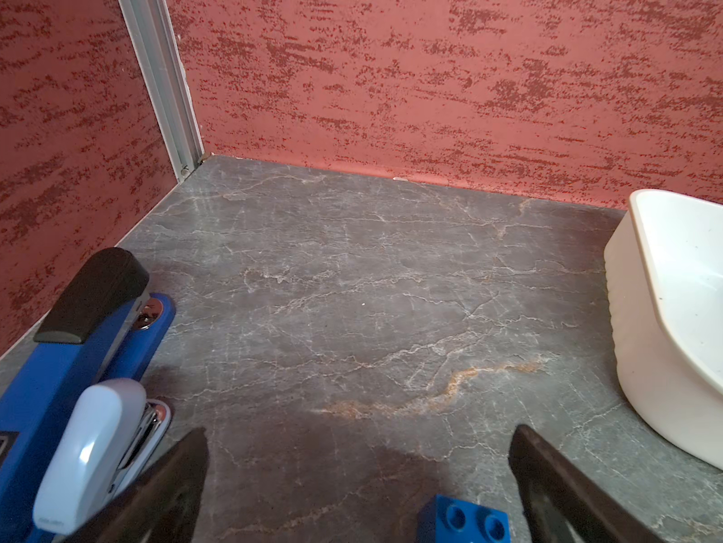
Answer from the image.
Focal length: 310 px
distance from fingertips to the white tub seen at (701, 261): 41.9 centimetres.
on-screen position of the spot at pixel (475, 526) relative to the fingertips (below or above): Below.
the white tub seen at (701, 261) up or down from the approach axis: Down.
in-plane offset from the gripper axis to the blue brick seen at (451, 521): 4.0 centimetres to the right and 5.8 centimetres down.
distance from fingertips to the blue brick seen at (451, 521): 7.1 centimetres.
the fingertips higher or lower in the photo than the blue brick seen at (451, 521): Higher.
